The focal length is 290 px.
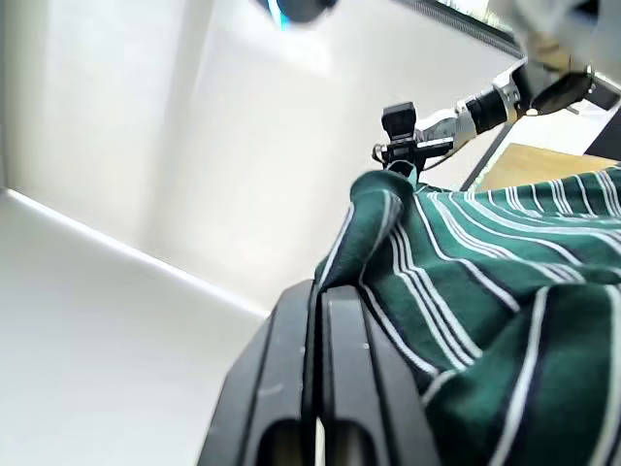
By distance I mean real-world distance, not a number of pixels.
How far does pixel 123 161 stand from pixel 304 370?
4.234 ft

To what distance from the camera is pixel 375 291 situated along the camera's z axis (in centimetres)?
10.0

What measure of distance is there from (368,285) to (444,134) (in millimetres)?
441

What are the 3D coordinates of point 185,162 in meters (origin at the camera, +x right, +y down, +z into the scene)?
(-0.463, -0.323, 1.055)

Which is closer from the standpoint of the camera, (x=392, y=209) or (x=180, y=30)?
(x=392, y=209)

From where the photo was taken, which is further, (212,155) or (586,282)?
(212,155)

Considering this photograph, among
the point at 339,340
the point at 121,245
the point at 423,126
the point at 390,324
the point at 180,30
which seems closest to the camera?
the point at 339,340

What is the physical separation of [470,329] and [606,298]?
0.030 m

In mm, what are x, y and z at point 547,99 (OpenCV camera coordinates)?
(331, -218, 416)

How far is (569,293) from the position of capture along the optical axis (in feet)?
0.229

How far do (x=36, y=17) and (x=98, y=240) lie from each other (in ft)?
2.535

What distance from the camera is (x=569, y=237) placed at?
11.2cm

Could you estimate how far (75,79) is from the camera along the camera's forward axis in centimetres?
99.9

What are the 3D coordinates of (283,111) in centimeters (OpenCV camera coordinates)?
(-10.1, -45.9, 95.3)

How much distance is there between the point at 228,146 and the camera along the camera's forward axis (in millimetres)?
1015

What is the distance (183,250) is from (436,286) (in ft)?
4.036

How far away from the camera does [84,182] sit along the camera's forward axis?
1.131 meters

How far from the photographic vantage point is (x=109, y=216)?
3.829 ft

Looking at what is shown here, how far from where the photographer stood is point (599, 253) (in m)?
0.101

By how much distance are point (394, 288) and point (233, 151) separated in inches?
40.80

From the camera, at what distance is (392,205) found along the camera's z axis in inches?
4.28

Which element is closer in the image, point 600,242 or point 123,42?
point 600,242

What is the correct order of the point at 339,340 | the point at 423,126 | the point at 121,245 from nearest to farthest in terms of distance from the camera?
the point at 339,340 → the point at 423,126 → the point at 121,245
